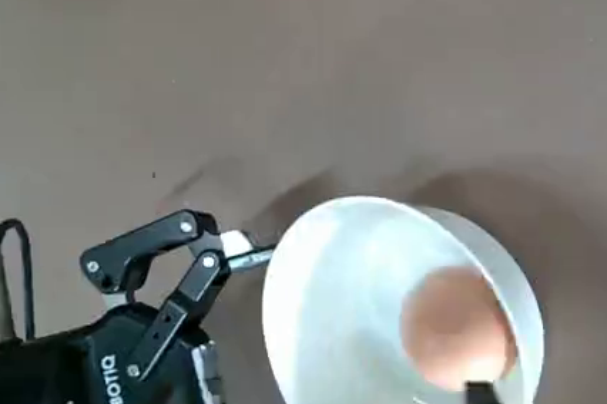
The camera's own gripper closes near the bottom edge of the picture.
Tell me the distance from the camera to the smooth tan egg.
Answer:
8 inches
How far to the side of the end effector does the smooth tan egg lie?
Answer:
Right by 2 inches
